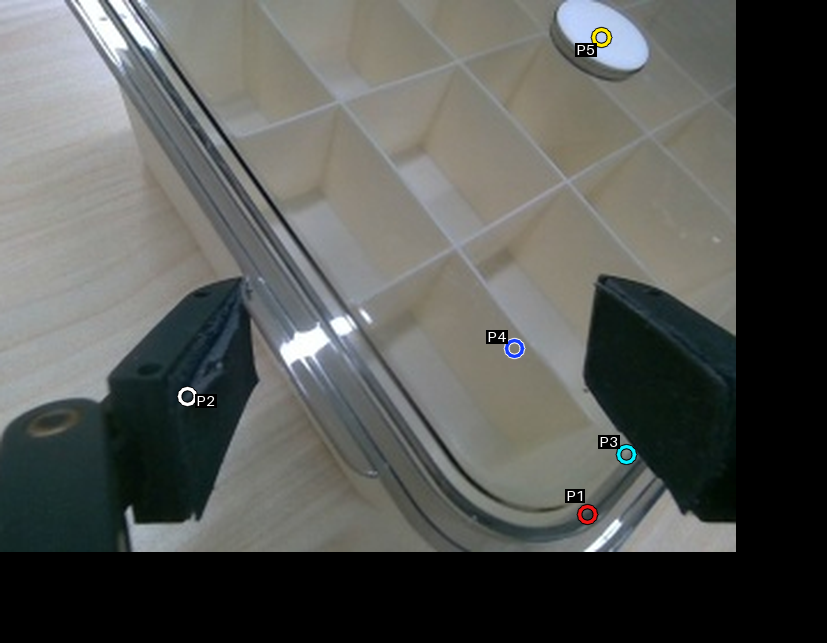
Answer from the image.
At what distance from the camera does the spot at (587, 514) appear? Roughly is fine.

About 9 cm.

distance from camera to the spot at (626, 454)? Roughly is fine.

About 8 cm.

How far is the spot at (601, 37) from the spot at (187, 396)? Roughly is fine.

About 17 cm.

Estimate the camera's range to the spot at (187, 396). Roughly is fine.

About 7 cm.

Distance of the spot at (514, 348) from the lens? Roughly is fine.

About 15 cm.

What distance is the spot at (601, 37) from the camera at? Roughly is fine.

About 17 cm.

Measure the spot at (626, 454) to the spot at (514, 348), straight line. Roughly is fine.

About 7 cm.

